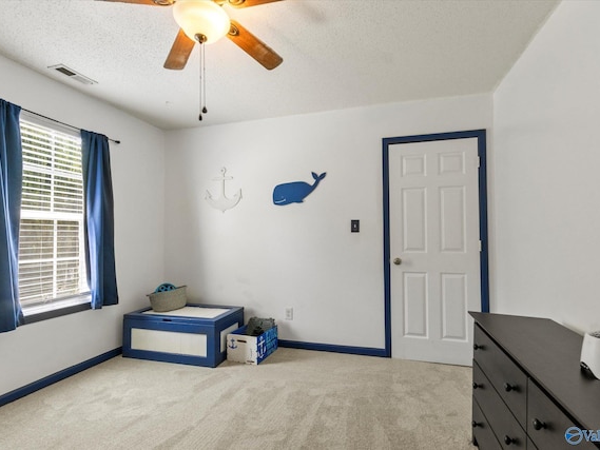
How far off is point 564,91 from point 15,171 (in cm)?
340

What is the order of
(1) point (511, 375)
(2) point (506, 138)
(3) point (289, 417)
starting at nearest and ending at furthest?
(1) point (511, 375), (3) point (289, 417), (2) point (506, 138)

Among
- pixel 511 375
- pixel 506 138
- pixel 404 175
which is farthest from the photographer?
pixel 404 175

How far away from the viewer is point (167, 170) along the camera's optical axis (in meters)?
3.93

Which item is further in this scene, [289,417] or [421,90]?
[421,90]

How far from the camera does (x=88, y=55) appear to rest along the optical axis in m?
2.27

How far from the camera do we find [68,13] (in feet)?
6.05

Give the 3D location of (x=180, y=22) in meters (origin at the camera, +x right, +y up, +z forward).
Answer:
(-0.55, 0.93, 1.52)

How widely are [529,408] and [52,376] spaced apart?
10.3 ft

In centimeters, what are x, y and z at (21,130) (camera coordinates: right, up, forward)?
(-210, 71, 245)

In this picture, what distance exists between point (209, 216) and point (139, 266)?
906 mm

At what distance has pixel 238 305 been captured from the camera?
3.63m

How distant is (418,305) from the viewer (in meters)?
3.10

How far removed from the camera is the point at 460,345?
2.98 metres

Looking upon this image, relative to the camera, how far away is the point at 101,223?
2.97 meters

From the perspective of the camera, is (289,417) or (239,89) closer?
(289,417)

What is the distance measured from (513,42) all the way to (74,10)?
2667mm

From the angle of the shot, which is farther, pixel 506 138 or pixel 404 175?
pixel 404 175

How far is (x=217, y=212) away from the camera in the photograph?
3740 millimetres

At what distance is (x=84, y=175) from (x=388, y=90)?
109 inches

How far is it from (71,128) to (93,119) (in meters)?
0.27

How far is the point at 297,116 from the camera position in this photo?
348 cm

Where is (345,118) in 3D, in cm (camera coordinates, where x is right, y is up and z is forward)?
(45, 106, 333)
